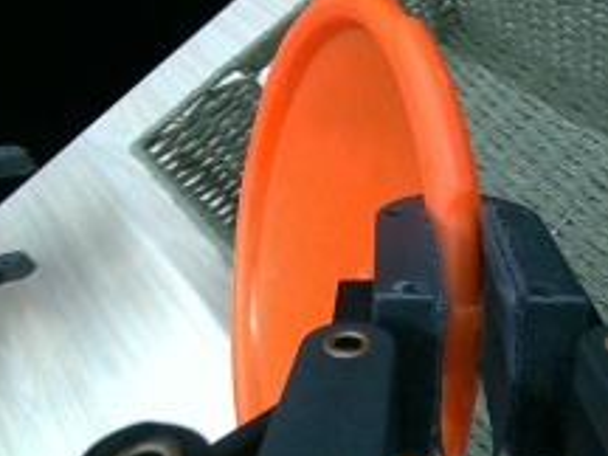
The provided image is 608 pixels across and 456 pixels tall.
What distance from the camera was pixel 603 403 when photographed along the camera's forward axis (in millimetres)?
60

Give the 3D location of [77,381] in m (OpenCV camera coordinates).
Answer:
(-0.162, 0.111, 0.479)

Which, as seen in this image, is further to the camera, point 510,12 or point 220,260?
point 220,260

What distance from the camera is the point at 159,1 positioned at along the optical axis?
79.0 cm

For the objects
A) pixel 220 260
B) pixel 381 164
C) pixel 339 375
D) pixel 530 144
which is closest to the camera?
pixel 339 375

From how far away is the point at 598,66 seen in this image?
1.225 ft

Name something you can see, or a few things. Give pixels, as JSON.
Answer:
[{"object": "orange plate", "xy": [339, 184]}]

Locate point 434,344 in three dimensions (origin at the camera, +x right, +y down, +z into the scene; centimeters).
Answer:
(1.7, 1.5, 7.7)

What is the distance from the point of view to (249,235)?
255 mm

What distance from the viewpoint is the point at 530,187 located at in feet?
1.26

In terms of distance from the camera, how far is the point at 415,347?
0.08 m

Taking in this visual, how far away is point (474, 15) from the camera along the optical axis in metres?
0.45

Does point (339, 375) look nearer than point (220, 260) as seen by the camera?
Yes

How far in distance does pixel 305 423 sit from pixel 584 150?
37.5 cm

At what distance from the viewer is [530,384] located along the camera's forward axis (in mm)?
74

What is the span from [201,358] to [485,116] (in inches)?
10.34

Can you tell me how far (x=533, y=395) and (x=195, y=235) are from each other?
0.44m

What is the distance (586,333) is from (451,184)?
0.107ft
